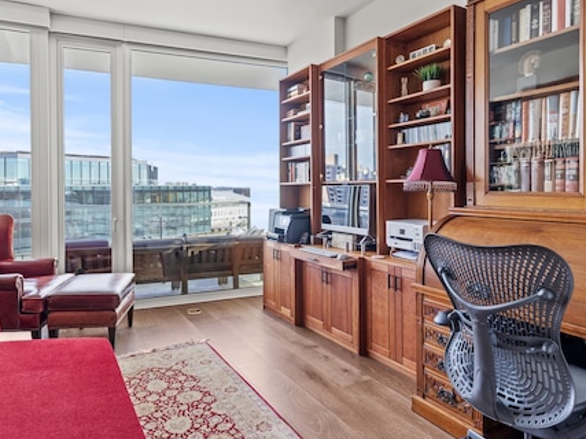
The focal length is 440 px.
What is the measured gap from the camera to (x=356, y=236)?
11.9ft

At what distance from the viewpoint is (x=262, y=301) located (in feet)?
15.7

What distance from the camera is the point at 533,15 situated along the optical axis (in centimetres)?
215

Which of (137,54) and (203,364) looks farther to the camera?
(137,54)

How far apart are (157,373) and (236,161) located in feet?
9.07

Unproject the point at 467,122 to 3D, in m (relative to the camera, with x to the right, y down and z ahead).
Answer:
(0.94, -0.52, 2.45)

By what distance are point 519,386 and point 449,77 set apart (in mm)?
2110

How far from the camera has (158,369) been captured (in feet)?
9.60

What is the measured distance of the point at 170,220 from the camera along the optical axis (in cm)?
476

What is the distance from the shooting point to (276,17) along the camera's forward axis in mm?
4168

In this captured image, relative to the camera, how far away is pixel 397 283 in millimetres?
2973

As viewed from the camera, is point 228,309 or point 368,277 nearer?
point 368,277

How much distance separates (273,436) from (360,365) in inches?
42.8

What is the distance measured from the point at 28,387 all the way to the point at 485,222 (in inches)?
84.1

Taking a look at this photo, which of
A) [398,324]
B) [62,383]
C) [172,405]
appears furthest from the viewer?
[398,324]

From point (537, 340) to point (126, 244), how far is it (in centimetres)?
383

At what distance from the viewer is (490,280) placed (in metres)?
1.58

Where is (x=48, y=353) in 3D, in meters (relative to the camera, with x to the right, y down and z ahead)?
(-1.11, 0.61, 1.97)

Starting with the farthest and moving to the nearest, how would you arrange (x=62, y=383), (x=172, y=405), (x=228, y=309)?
(x=228, y=309), (x=172, y=405), (x=62, y=383)

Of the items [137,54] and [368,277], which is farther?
[137,54]

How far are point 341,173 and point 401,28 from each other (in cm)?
122

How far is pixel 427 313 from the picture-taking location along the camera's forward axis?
2390 mm

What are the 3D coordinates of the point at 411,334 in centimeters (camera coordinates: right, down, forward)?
(74, 72, 288)
